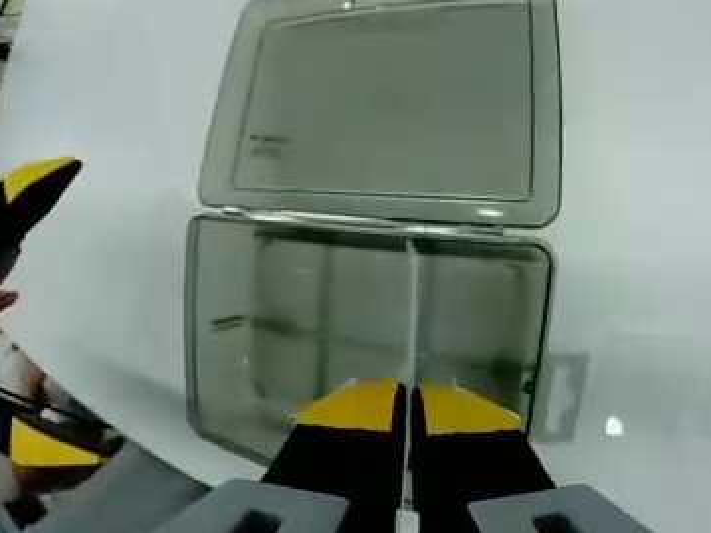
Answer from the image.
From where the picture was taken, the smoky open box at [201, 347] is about 202 millimeters away.
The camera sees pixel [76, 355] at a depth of 336 millimeters.
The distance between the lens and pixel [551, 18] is 133 millimeters.
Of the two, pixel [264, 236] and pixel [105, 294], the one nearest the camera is pixel [264, 236].
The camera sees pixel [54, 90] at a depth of 357 millimeters.
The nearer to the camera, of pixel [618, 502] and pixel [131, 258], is pixel [618, 502].
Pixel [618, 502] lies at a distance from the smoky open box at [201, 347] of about 225 millimeters.
